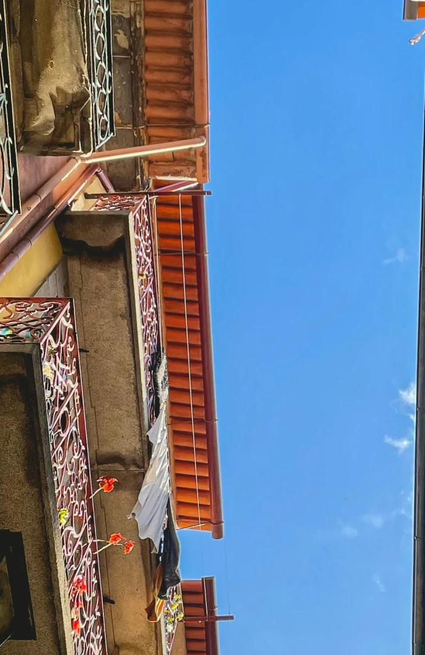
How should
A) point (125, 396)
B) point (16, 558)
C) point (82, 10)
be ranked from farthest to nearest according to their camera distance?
1. point (125, 396)
2. point (82, 10)
3. point (16, 558)

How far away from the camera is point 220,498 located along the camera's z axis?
14.5m

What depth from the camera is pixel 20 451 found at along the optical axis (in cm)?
755

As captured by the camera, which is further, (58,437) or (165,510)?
(165,510)

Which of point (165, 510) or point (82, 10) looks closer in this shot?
point (82, 10)

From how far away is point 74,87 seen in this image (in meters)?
8.12

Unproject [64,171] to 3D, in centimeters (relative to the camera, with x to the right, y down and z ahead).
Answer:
(-161, -169, 1027)

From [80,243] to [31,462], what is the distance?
3751 millimetres

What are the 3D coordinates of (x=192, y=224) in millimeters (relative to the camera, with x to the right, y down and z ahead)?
(-266, -1456, 13049)

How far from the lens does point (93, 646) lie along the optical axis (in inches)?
343

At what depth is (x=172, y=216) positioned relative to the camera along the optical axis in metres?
13.1

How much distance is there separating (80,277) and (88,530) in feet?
10.9

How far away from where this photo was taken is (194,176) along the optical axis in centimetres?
1288

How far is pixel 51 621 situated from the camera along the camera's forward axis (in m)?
7.83

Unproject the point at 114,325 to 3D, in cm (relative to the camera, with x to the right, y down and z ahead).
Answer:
(-113, -1, 1081)

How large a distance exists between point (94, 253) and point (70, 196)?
0.71 metres

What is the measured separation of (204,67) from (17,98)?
4509 mm

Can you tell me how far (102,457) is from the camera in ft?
36.6

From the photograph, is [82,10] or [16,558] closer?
[16,558]

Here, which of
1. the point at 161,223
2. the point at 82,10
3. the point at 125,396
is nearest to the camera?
the point at 82,10

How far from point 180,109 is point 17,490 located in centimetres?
654

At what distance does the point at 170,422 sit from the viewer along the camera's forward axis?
571 inches

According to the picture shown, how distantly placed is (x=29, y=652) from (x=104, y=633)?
55.4 inches
